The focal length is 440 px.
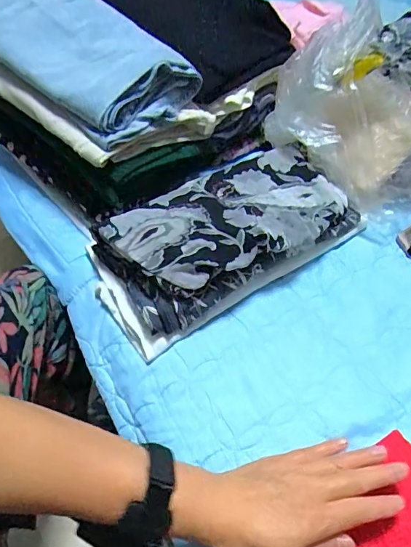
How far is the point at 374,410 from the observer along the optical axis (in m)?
0.48

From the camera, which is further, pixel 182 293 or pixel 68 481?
pixel 182 293

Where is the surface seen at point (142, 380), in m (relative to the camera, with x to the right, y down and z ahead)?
(-0.072, 0.123, 0.502)

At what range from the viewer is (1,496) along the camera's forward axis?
11.25 inches

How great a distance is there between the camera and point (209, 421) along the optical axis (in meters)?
0.47

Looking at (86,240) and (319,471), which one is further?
(86,240)

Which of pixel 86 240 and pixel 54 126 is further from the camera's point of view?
pixel 86 240

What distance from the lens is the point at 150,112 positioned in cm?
54.5

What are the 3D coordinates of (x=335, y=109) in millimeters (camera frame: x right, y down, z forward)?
(168, -211, 564)

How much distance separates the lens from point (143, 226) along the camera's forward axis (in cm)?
51.6

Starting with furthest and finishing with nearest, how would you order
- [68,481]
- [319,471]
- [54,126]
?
[54,126] → [319,471] → [68,481]

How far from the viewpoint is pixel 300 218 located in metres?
0.55

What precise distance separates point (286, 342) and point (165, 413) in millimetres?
167

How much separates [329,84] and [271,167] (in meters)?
0.13

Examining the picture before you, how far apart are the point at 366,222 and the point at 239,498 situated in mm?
435

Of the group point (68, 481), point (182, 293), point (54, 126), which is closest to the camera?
point (68, 481)

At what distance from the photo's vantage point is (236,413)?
474 mm

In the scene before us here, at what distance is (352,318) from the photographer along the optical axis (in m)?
0.56

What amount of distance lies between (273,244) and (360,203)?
0.608 ft

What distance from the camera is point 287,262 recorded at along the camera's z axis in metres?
0.58

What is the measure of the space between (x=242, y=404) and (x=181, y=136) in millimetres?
356

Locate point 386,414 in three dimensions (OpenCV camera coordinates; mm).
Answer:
(199, 155, 473)

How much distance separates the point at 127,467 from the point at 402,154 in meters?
0.55
